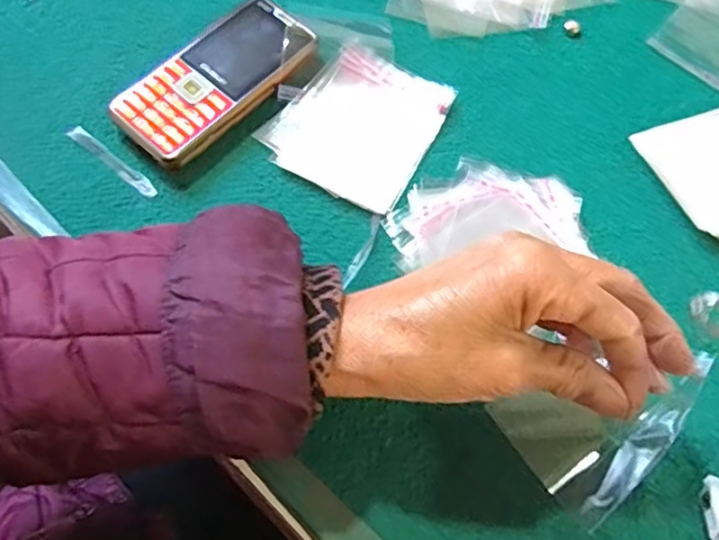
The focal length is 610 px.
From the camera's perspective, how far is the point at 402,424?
0.306 metres

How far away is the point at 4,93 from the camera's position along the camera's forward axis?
0.362 meters

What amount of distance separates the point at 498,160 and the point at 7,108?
298 millimetres

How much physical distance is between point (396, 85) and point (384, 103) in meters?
0.015

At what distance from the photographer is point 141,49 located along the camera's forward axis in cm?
38.2

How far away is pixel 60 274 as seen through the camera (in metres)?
0.262

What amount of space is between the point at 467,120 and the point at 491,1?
100 mm

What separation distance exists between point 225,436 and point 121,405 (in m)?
0.044

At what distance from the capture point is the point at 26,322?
248mm

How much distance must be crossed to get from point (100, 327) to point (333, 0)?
0.275m

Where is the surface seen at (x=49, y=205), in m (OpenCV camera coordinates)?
(-0.176, -0.037, 0.340)

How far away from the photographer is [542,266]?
229mm

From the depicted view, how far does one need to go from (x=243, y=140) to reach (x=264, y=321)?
163 mm

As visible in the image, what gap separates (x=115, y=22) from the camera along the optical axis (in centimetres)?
38.5

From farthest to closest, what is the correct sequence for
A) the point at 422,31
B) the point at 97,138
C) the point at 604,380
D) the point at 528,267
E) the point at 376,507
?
the point at 422,31 → the point at 97,138 → the point at 376,507 → the point at 604,380 → the point at 528,267

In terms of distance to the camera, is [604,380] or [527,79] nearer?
[604,380]

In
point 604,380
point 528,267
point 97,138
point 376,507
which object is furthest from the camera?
point 97,138

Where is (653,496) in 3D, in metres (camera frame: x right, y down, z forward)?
(0.136, 0.104, 0.303)

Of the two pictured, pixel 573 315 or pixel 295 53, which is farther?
pixel 295 53

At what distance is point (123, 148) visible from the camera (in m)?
0.355

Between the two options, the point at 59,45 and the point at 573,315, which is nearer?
the point at 573,315

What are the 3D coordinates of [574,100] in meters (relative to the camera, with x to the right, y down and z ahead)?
(0.136, -0.108, 0.384)

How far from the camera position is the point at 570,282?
231 mm
